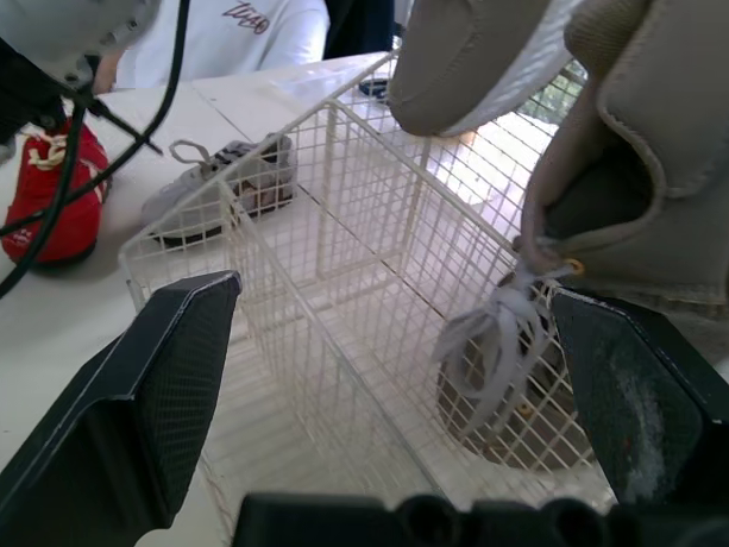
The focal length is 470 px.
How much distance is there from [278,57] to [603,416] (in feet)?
2.939

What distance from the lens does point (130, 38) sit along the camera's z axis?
23.1cm

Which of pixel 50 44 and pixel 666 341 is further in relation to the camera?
pixel 50 44

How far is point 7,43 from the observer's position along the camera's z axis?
207 mm

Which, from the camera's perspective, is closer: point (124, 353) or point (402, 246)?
point (124, 353)

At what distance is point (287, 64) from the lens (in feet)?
2.809

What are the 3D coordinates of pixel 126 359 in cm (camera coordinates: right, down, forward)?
(-3.3, 1.2, 6.3)

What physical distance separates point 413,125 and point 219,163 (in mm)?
259

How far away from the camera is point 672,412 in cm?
6.2

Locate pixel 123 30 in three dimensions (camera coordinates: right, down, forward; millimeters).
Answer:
(-117, -118, 223)

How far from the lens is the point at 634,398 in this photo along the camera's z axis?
0.227ft

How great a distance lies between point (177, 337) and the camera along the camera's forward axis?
6.9 cm

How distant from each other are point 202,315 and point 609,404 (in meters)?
0.070

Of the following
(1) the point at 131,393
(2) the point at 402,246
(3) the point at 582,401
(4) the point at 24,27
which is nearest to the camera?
(1) the point at 131,393

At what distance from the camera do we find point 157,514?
66 mm

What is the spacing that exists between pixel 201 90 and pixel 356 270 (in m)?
0.516

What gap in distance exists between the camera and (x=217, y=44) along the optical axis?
32.20 inches

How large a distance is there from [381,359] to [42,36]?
0.866 feet

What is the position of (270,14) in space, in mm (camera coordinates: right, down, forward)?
(-170, -466, 835)

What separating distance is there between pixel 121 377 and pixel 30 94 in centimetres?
23.9

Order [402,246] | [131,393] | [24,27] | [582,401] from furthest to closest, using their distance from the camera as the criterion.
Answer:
[402,246] > [24,27] > [582,401] > [131,393]

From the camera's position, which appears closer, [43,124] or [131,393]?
[131,393]

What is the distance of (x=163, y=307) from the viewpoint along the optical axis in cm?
7.4
